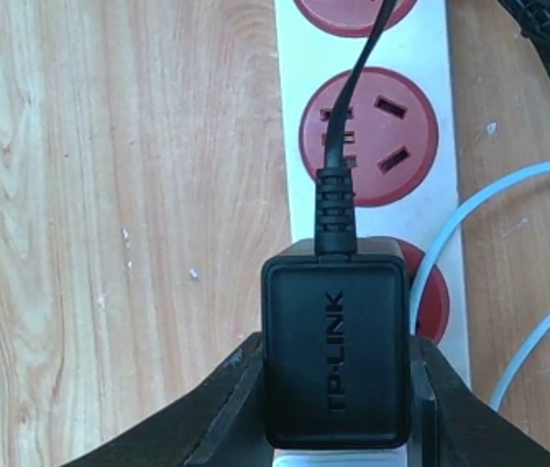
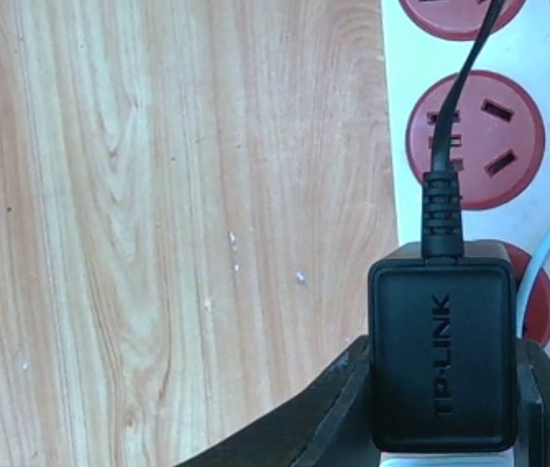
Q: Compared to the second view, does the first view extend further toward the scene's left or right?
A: Right.
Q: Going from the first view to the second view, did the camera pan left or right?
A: Left.
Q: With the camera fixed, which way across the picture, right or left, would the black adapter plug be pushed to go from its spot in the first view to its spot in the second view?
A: Right.
